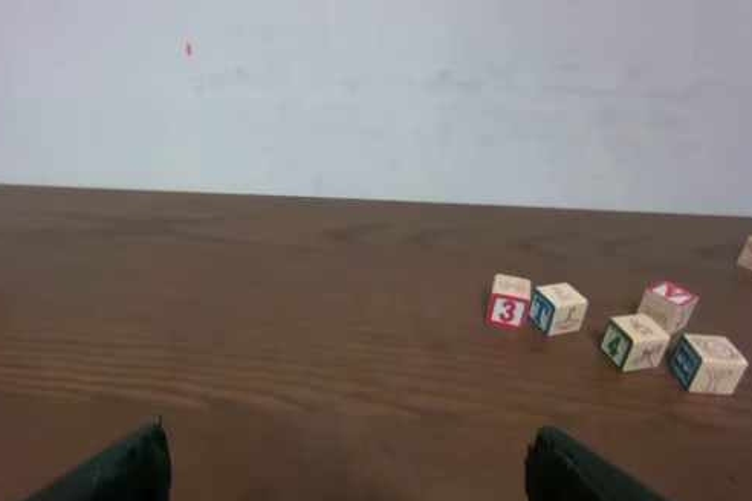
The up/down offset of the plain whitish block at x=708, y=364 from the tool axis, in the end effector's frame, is 122 millimetres down.
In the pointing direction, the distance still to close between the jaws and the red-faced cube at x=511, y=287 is 275 millimetres.
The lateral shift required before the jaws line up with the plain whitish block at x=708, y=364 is 236 millimetres right.
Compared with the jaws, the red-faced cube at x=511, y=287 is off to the right.
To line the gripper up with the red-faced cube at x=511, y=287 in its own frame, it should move 127 millimetres right and 107 millimetres down.
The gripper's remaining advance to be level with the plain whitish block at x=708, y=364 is 195 millimetres.
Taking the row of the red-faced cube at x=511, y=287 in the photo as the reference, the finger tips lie below it.
